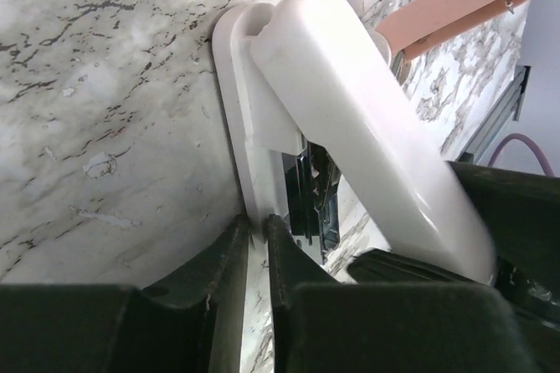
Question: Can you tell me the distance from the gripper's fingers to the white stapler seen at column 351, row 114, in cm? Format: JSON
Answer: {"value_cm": 7.0}

